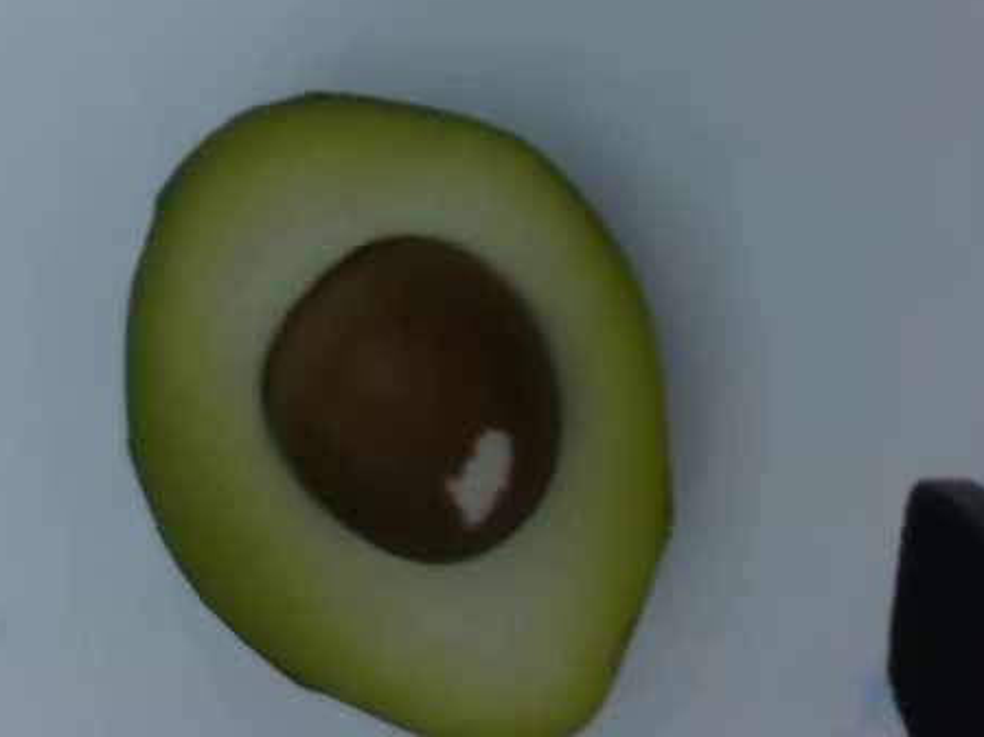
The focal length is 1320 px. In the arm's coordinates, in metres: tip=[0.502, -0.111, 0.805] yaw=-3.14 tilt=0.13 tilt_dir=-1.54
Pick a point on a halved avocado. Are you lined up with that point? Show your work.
Halved avocado: at (395, 409)
Spot straight below the gripper: (380, 405)
Offset right in the image ≈ 0.001 m
Offset up in the image ≈ -0.001 m
Image right, in the arm's axes = (cos(yaw), sin(yaw)) = (cos(-3.14), sin(-3.14)) = (-1.000, -0.002)
Image up, in the arm's axes = (-sin(yaw), cos(yaw)) = (0.002, -1.000)
Move = offset right * image right + offset up * image up = 0.001 * (-1.000, -0.002) + (-0.001) * (0.002, -1.000) = (-0.001, 0.001) m
Target = tip + move = (0.502, -0.111) + (-0.001, 0.001) = (0.501, -0.110) m
Length of the move = sqrt((-0.001)^2 + 0.001^2) = 0.001 m
Lined up (within 0.02 m)? 0.001 < 0.02, so yes
